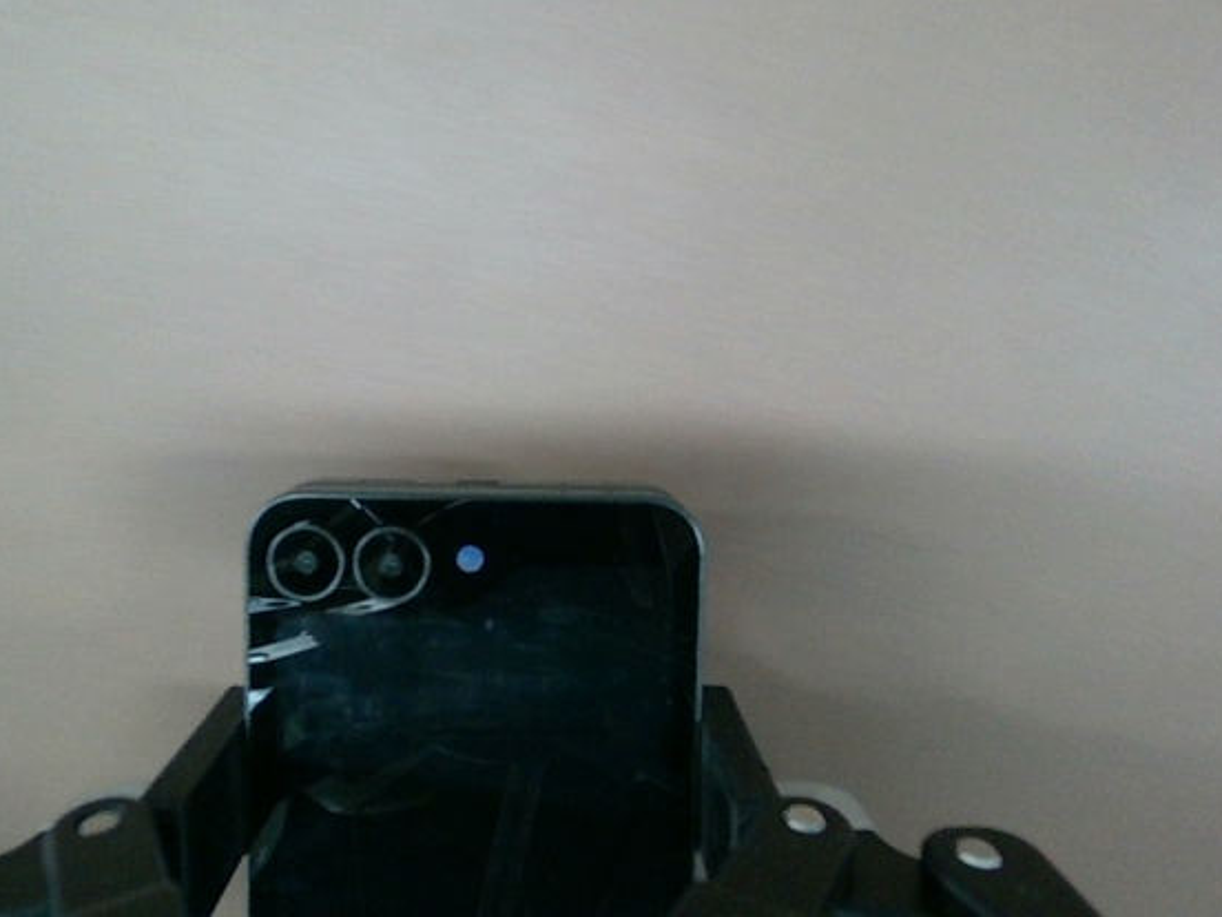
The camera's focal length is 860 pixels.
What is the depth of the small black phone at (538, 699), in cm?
13.5
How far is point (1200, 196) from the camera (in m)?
0.173
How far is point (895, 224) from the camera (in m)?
0.175
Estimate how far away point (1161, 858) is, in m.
0.187
